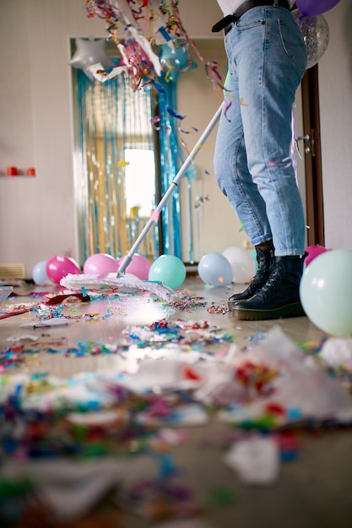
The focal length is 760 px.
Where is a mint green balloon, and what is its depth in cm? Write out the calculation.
Position in the image: (168, 271)
Endpoints: (150, 267), (185, 274)
Apparent size = sqrt((185 - 150)^2 + (274 - 267)^2) = 36 px
True size ≈ 20.1 cm
Depth = focal length * true size / apparent size = 760 * 20.1 / 36 = 424.3 cm
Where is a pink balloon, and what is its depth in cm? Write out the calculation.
Position in the image: (61, 267)
Endpoints: (46, 270), (78, 265)
Apparent size = sqrt((78 - 46)^2 + (270 - 265)^2) = 32 px
True size ≈ 20.9 cm
Depth = focal length * true size / apparent size = 760 * 20.9 / 32 = 496.4 cm
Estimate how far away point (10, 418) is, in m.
2.191
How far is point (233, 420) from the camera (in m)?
2.158
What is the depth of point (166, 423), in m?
2.172
